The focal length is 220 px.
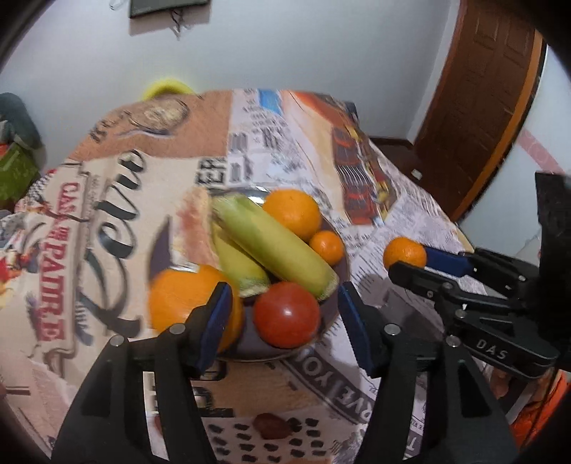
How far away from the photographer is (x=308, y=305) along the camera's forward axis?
5.75 inches

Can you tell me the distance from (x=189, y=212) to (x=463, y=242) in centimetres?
41.3

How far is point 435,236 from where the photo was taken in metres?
0.270

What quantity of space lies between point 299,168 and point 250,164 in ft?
0.238

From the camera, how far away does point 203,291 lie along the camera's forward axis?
0.121 meters

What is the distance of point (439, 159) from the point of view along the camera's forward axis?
157.6cm

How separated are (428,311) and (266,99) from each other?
1.621 ft

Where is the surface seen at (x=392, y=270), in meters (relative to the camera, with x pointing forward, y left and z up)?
(0.144, -0.077, -0.030)

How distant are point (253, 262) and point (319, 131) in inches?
12.12

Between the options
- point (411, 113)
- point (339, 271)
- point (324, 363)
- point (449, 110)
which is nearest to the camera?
point (324, 363)

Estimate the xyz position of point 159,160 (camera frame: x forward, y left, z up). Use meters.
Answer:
(0.285, 0.194, 0.106)

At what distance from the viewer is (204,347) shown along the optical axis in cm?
7.1

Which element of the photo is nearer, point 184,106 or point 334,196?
point 334,196

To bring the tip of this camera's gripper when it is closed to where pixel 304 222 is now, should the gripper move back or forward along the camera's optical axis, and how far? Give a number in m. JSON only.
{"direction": "forward", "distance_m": 0.072}

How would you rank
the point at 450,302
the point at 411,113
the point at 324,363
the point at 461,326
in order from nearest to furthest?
the point at 461,326 < the point at 450,302 < the point at 324,363 < the point at 411,113

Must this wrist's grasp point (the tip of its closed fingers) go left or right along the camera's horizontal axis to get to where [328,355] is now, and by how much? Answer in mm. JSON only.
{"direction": "right", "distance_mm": 36}

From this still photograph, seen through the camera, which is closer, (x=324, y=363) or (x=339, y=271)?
(x=324, y=363)

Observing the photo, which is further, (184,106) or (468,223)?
(468,223)

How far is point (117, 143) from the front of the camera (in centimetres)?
27.3

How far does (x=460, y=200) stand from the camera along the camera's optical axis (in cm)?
144.7

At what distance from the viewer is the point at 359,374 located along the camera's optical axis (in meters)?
0.151

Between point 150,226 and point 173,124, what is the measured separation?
9.44 inches

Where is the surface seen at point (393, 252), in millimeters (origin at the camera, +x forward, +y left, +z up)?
(150, -80, -17)

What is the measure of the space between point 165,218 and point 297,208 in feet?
0.505

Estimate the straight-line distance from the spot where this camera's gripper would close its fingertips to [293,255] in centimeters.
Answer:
4.0

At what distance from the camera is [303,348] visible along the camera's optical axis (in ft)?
0.528

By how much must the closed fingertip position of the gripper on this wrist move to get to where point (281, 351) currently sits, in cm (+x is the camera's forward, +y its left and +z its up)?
(1.5, 0.3, -5.6)
